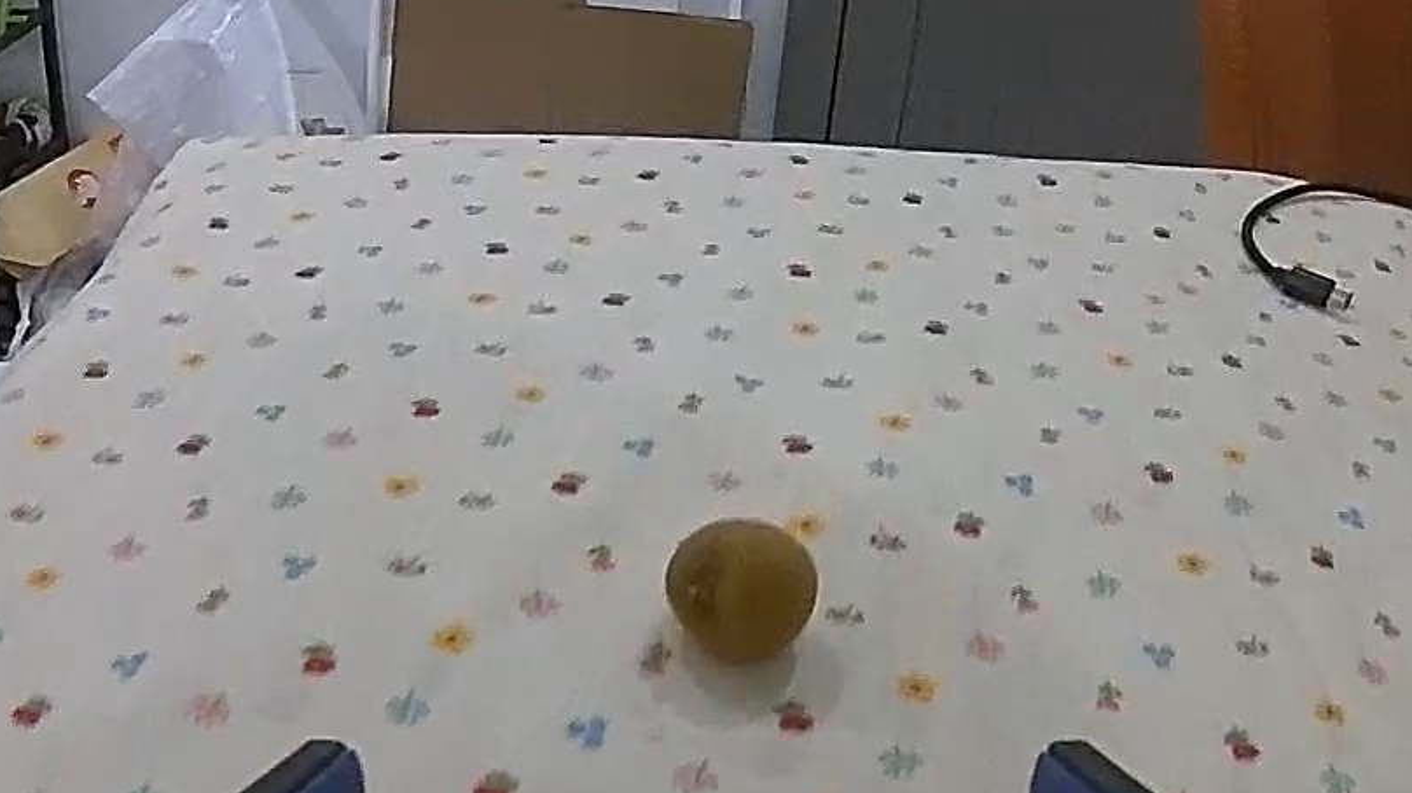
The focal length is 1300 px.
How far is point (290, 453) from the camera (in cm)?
28.6
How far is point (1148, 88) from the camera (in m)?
1.633
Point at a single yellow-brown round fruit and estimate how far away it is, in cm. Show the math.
Location: (743, 589)
Opposite edges: (664, 594), (818, 594)
Apparent size = 818 - 664 = 154 px
Physical size ≈ 2.8 cm
Distance from the camera = focal length · physical size / apparent size = 1300 · 2.8 / 154 = 23.6 cm
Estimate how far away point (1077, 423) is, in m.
0.322
